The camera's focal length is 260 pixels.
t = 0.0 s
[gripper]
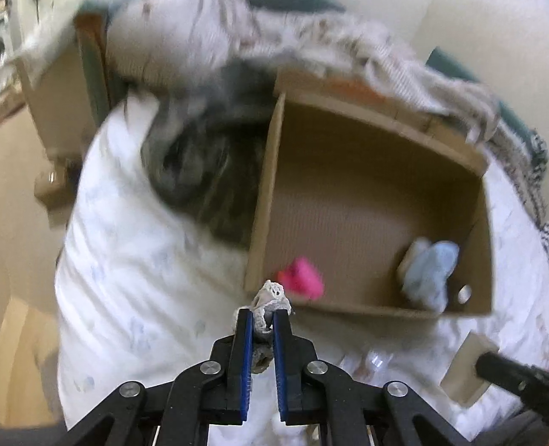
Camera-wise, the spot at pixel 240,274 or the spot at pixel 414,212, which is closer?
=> The spot at pixel 240,274
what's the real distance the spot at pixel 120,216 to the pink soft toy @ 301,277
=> Approximately 219 mm
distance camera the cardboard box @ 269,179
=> Approximately 203 mm
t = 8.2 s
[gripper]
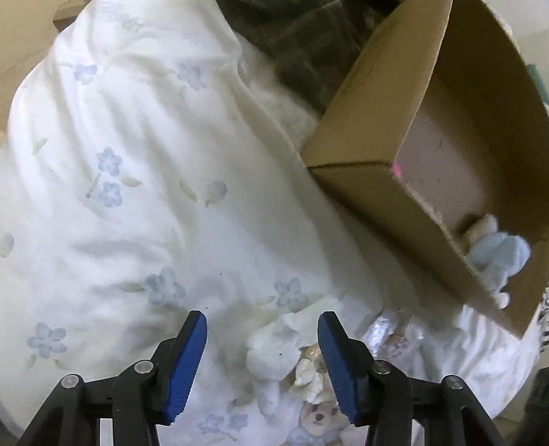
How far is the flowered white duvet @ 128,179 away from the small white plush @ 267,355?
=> Approximately 126 mm
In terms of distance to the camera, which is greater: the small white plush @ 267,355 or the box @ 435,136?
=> The box
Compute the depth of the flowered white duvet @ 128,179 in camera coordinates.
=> Approximately 123 mm
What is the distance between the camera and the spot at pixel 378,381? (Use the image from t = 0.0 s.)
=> Approximately 227 mm
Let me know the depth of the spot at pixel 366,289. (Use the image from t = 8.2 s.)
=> Approximately 179 mm
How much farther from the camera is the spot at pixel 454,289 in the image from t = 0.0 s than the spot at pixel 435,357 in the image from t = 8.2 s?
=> 79 mm
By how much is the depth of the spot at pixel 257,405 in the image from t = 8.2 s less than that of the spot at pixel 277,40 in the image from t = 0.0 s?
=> 550 mm
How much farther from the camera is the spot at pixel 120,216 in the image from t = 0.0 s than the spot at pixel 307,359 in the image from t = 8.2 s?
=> 128 mm
